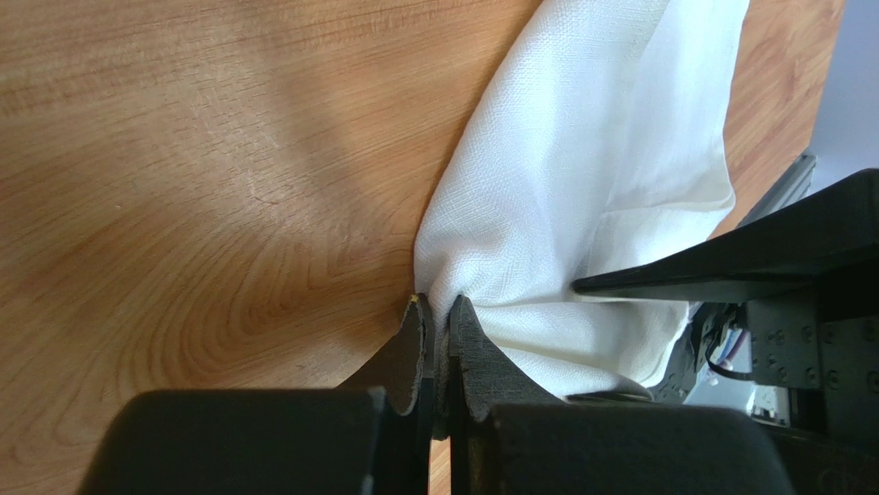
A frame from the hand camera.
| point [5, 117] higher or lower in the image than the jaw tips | Higher |
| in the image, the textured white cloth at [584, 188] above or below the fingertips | Above |
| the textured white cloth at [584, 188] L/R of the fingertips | Right |
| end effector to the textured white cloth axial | 2.5 in |
